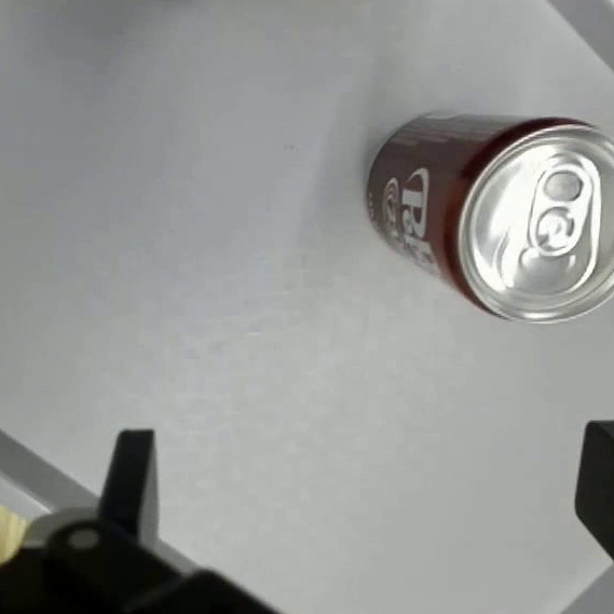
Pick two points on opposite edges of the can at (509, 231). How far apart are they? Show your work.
True size ≈ 5.5 cm
Edge pixels: (507, 318), (512, 117)
Size in pixels = sqrt((512 - 507)^2 + (318 - 117)^2) = 201 px
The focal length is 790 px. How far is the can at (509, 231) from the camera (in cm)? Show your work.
Depth = focal length * true size / size in pixels = 790 * 5.5 / 201 = 21.6 cm
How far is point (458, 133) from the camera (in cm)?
24.1
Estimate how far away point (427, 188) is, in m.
0.239
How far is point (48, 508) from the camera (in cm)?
33.0
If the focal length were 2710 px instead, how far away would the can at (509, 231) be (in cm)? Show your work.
Depth = focal length * true size / size in pixels = 2710 * 5.5 / 201 = 74.2 cm
